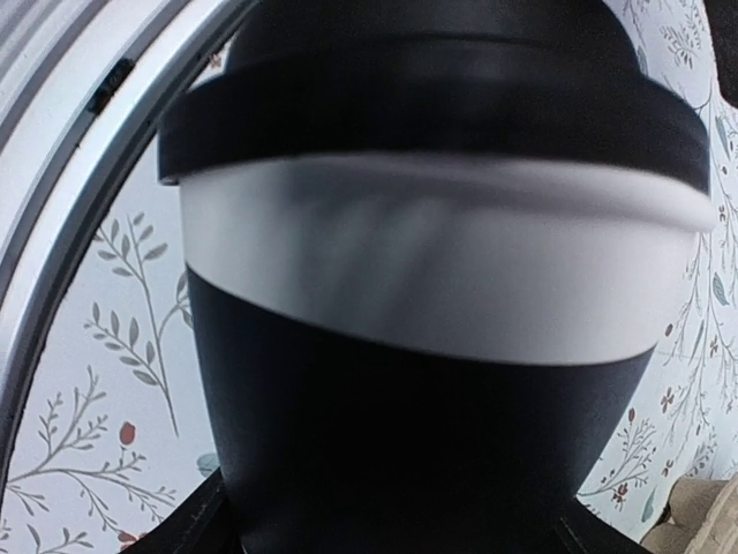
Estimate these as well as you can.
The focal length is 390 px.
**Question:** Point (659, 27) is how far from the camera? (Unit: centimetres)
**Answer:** Maybe 16.7 cm.

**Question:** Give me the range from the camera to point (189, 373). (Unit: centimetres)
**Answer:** It's roughly 10.8 cm from the lens.

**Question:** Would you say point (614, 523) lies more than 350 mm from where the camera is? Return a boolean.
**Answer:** False

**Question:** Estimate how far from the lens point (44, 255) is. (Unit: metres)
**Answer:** Its depth is about 0.094 m.

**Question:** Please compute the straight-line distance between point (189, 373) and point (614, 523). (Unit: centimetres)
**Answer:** It comes to 23.3 cm.

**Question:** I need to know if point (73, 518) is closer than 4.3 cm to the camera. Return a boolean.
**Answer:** False

